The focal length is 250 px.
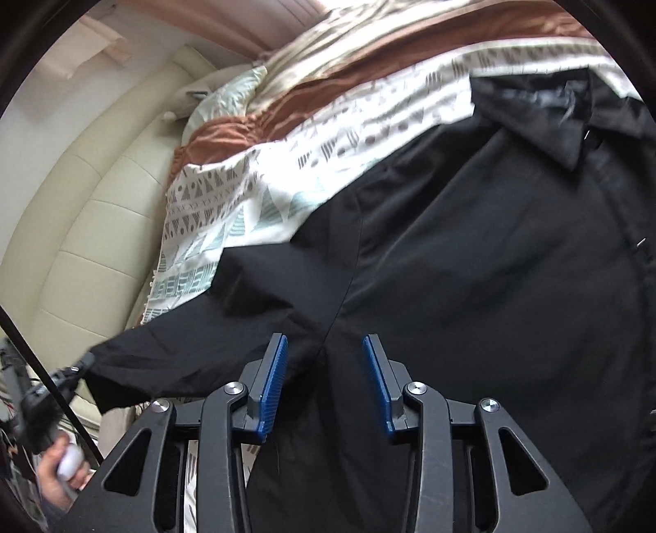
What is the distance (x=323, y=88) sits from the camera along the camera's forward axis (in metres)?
0.40

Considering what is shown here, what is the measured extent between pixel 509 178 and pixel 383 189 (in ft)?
0.35

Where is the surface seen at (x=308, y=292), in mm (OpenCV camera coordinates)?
(-14, 9, 204)

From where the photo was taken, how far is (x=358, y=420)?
0.500ft

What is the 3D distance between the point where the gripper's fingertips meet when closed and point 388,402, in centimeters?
5.8

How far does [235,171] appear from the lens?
45.7 cm

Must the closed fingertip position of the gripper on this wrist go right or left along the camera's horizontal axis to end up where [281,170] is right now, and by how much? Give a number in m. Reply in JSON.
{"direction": "left", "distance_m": 0.069}

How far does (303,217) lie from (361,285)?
0.12 metres

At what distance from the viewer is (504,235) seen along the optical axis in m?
0.14

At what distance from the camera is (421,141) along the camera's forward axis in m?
0.20

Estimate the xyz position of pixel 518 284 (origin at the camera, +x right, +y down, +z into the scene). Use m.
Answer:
(0.118, 0.003, 0.126)

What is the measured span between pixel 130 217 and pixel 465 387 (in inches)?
38.46

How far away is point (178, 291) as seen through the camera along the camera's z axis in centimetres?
44.8

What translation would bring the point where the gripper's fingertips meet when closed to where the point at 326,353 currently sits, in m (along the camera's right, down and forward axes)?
(0.000, 0.017, 0.055)

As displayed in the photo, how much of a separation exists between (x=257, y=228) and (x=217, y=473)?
0.31 metres

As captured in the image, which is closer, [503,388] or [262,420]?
[262,420]

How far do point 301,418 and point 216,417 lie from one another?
140mm

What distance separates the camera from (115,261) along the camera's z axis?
0.64 meters

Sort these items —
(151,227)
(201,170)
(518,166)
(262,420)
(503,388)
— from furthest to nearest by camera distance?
(151,227)
(201,170)
(518,166)
(503,388)
(262,420)

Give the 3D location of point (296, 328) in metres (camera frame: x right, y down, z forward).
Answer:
(-0.022, 0.036, 0.194)

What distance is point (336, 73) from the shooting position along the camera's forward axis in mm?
386

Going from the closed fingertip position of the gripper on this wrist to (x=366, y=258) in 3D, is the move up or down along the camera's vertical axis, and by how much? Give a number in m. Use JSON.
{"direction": "up", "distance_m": 0.054}

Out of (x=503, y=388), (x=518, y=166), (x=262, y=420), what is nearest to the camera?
(x=262, y=420)

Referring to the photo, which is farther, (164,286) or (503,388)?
(164,286)

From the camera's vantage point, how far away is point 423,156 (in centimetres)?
19.8

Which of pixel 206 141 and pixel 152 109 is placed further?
pixel 152 109

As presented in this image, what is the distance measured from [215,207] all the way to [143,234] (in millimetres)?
461
